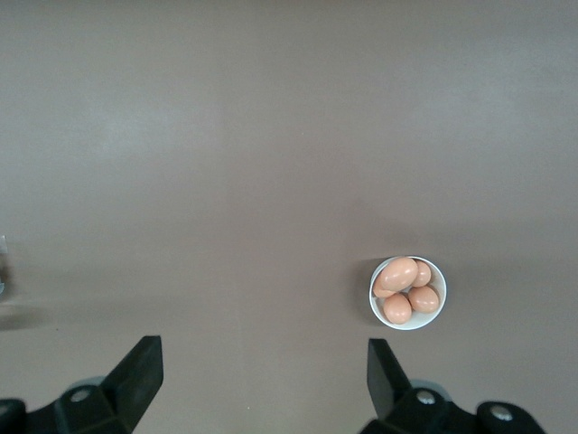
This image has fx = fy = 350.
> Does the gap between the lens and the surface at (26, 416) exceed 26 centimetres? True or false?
False
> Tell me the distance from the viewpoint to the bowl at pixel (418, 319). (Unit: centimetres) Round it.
55 centimetres
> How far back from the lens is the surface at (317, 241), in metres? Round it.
0.57 metres
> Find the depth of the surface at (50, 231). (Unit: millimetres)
570 millimetres
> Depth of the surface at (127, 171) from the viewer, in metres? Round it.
0.55 metres
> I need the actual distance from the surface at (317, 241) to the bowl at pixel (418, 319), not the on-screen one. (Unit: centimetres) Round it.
20 centimetres
